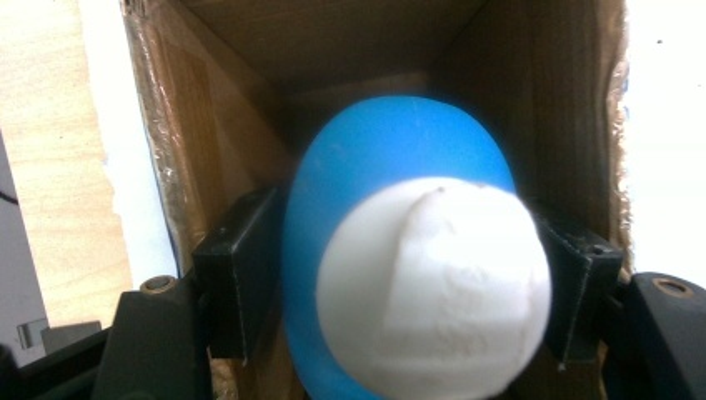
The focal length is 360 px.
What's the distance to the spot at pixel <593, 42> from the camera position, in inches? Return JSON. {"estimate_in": 3.1}
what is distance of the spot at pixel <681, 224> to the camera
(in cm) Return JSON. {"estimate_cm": 24.2}
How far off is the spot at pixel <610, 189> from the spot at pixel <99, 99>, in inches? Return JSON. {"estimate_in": 11.6}
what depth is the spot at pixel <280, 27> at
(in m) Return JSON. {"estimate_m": 0.116}
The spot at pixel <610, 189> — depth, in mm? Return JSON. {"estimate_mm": 78}
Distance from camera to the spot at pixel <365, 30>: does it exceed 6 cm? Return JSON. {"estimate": true}
